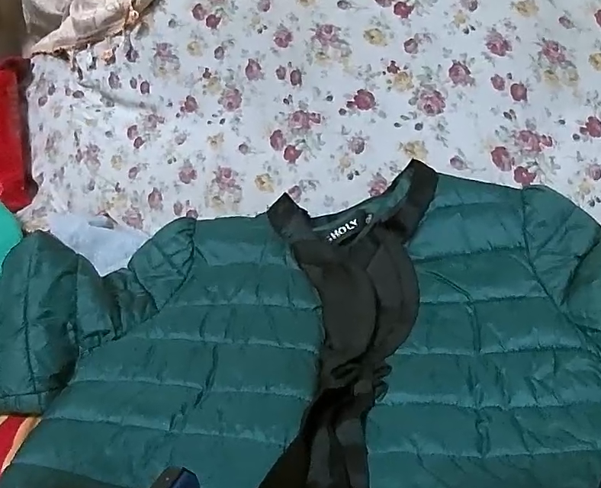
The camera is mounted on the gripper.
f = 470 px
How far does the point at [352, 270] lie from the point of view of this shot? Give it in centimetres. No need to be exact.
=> 41 cm
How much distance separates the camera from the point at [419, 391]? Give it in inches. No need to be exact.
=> 12 in
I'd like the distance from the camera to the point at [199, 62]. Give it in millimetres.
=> 623 mm
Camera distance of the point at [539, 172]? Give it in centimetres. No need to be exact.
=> 45 cm
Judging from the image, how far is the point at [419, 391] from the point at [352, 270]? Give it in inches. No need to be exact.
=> 5 in
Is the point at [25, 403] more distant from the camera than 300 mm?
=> yes
